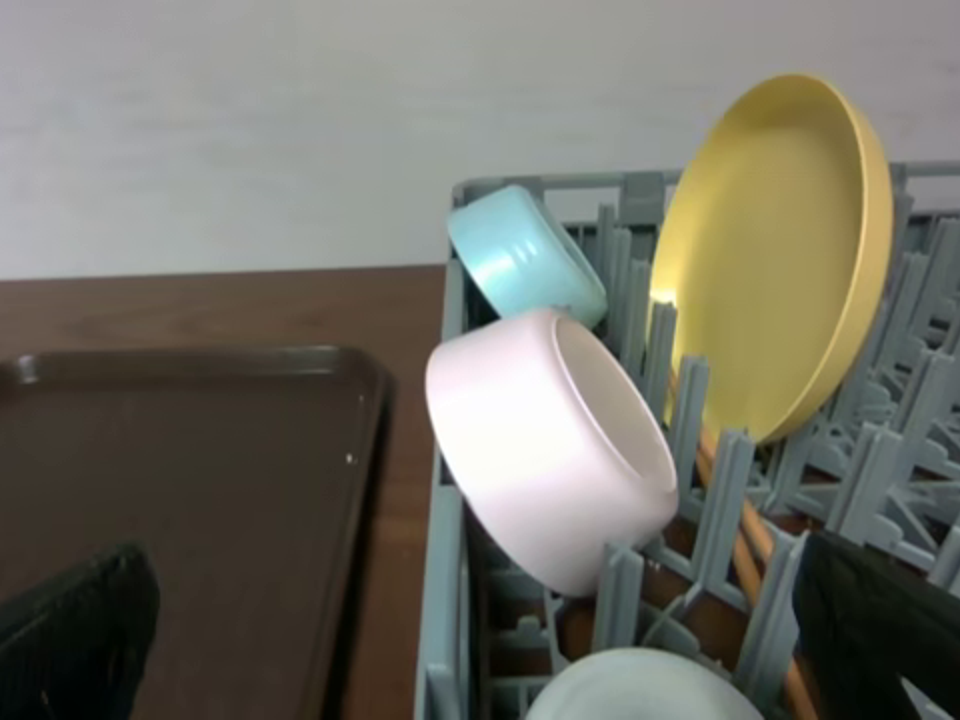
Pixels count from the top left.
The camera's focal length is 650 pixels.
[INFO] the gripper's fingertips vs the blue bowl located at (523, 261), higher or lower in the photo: lower
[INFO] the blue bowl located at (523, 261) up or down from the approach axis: down
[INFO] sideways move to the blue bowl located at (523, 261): right 1.3 in
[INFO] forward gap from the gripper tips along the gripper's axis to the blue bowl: 11.1 in
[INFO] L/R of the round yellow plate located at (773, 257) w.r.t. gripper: right
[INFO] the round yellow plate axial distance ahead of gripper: 9.8 in
